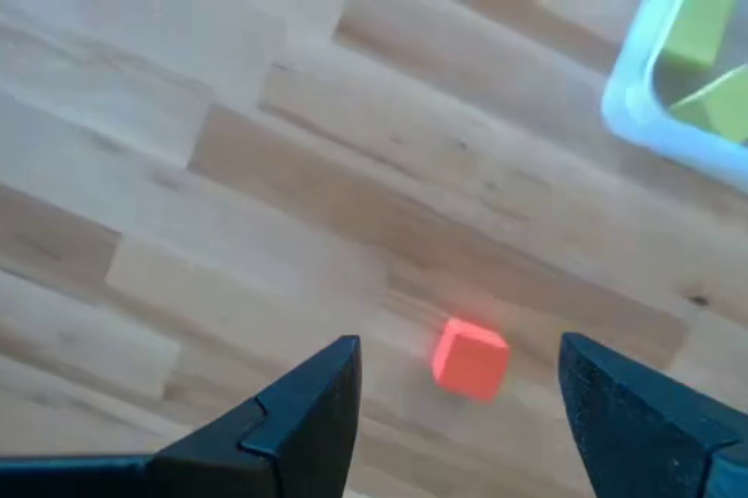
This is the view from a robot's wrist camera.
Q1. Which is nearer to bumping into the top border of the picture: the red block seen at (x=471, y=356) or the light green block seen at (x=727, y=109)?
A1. the light green block

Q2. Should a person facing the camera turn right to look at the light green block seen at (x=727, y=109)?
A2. no

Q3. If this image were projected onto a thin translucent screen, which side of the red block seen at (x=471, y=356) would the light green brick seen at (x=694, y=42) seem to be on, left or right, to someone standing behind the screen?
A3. left

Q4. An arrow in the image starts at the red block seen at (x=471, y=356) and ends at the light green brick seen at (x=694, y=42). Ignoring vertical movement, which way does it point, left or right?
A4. right

